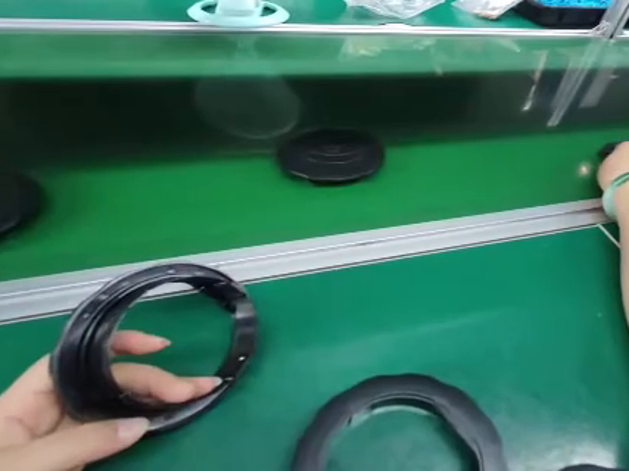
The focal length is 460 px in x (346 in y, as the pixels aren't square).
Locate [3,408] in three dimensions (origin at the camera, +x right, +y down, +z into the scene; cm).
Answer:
(-14.3, 10.3, 30.6)

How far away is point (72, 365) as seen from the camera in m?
0.313

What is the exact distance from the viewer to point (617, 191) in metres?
0.423

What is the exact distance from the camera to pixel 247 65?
0.977 meters

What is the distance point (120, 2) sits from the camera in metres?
1.954

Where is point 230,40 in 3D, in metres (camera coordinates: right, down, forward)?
(-0.181, -0.524, 0.925)

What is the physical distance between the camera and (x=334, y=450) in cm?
33.1

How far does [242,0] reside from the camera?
801 mm

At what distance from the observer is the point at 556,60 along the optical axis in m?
1.551

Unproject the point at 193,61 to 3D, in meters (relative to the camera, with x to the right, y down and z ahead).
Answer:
(-0.259, -0.479, 0.977)

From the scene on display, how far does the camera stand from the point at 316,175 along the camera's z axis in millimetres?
500

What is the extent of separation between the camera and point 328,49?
970 millimetres
